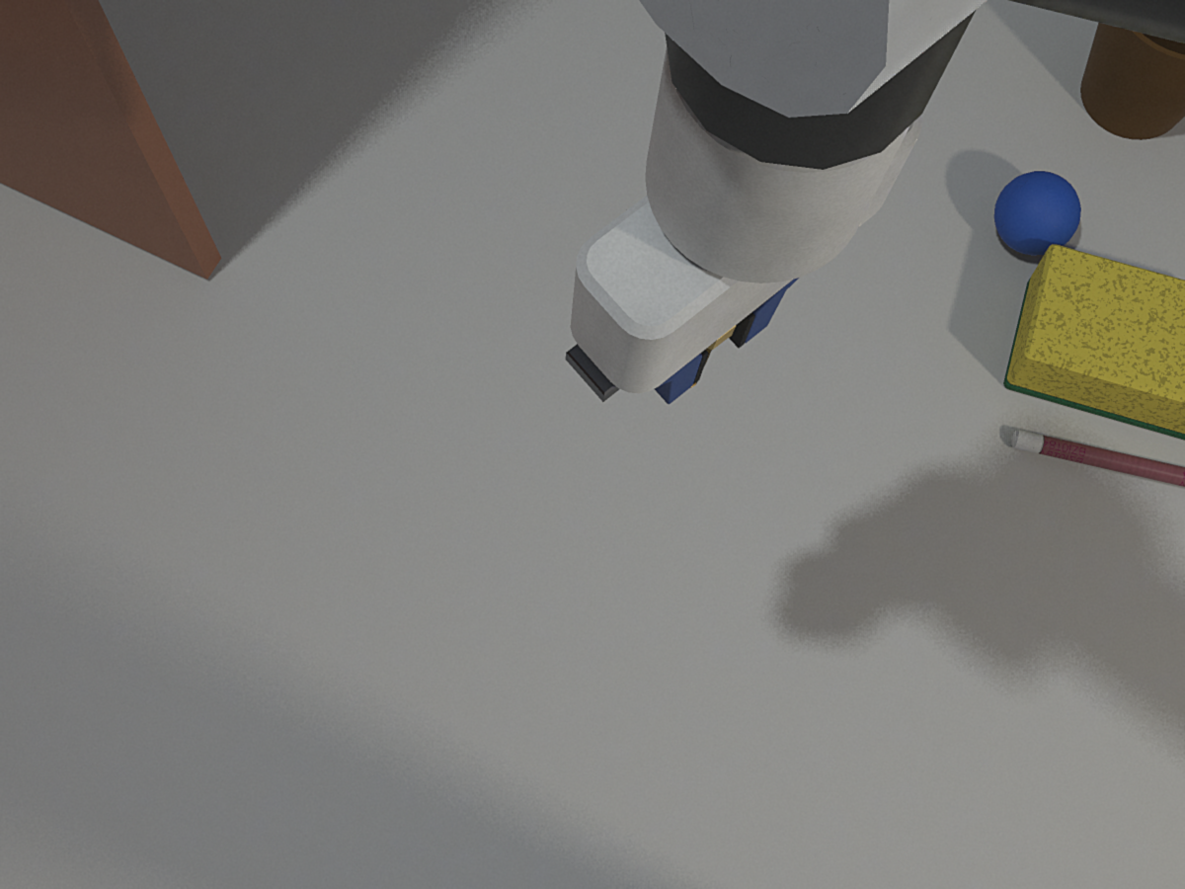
- What's the depth to the spot at pixel (506,606)? Report lengths in metres. Just the number.
= 0.697
- Distance of the ball at pixel (1037,212) from the lens? Report lengths in metres. Just the number.
= 0.731
- Estimate the true distance between the spot at pixel (678,90) and the ball at pixel (1037,212). Report lengths in metres. Just the number.
= 0.508
- From where this photo was taken, how far away is the spot at pixel (274,685)? Report lengths in metres. Just the number.
= 0.683
- Give the depth of the spot at pixel (958,738) relative to the camera. Report lengths in metres. Just the number.
= 0.676
